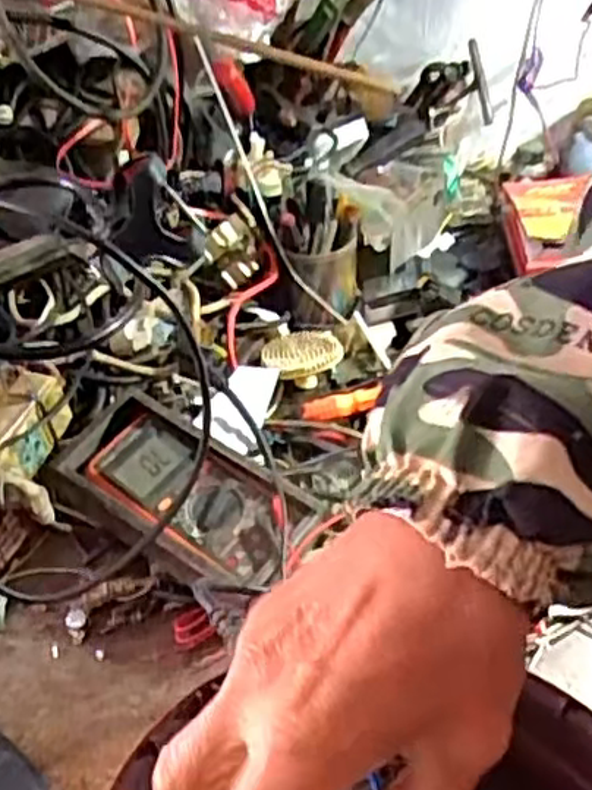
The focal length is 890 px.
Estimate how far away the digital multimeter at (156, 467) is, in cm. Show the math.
Edge pixels: (81, 434), (280, 569)
True size ≈ 19.2 cm
Size in pixels = √((280 - 81)² + (569 - 434)²) = 240 px
Depth = focal length · true size / size in pixels = 890 · 19.2 / 240 = 71.2 cm
